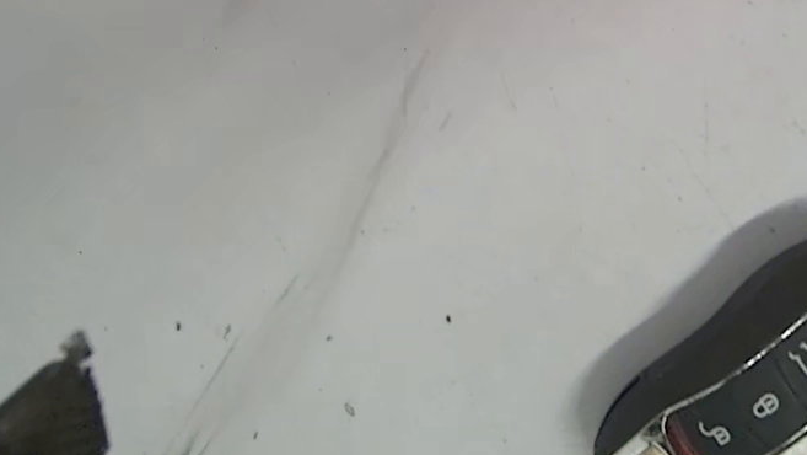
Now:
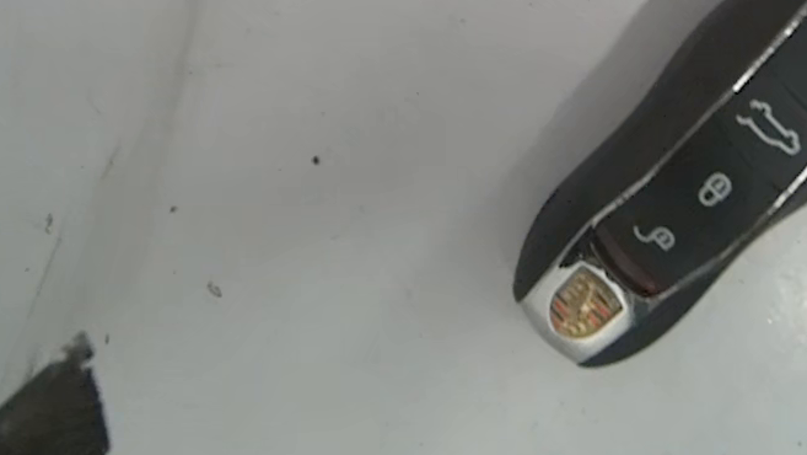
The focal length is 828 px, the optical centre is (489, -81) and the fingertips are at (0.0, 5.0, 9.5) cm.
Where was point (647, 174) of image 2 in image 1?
[715, 384]
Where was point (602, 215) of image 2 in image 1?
[675, 408]
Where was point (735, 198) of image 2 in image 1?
[779, 414]
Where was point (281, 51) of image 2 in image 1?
[436, 228]
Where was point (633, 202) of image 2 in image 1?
[701, 403]
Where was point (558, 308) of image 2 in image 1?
out of view
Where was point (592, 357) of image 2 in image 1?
out of view
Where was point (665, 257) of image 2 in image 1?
[719, 450]
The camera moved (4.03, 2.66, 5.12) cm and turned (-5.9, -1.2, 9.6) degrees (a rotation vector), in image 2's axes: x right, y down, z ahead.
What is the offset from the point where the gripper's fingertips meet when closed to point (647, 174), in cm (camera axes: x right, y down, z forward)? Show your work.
Match in image 1: (715, 384)
Lens distortion: small
With the camera's turn undone = (715, 384) rotated by (5.9, 1.2, -9.6) degrees = (787, 238)
Disparity in x = 787 − 647 = 140 px
Pixels from centre = 787 − 489 = 298 px
Depth = (focal length × move right − pixels from centre × move ahead) ÷ disparity = (828 × 4.03 − 298 × 5.12) ÷ 140 = (3336.84 − 1525.76) ÷ 140 = 1811.08 ÷ 140 = 12.9 cm
Right of the camera ≈ 2.5 cm
Down from the camera ≈ 3.7 cm
From the fingertips = (right, down, depth) − fingertips = (2.5, 3.7, 12.9) − (0.0, 5.0, 9.5) = (2.5, -1.3, 3.4) cm
Between the fingers? no
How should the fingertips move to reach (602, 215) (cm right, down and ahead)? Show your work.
Match in image 1: (675, 408)
Lens distortion: small
With the camera's turn undone = (675, 408) rotated by (5.9, 1.2, -9.6) degrees = (752, 265)
Disparity in x = 752 − 602 = 150 px
Pixels from centre = 752 − 489 = 263 px
Depth = (focal length × move right − pixels from centre × move ahead) ÷ disparity = (828 × 4.03 − 263 × 5.12) ÷ 150 = (3336.84 − 1346.56) ÷ 150 = 1990.28 ÷ 150 = 13.3 cm
Right of the camera ≈ 1.8 cm
Down from the camera ≈ 4.5 cm
From the fingertips = (right, down, depth) − fingertips = (1.8, 4.5, 13.3) − (0.0, 5.0, 9.5) = (1.8, -0.5, 3.8) cm
Between the fingers? no
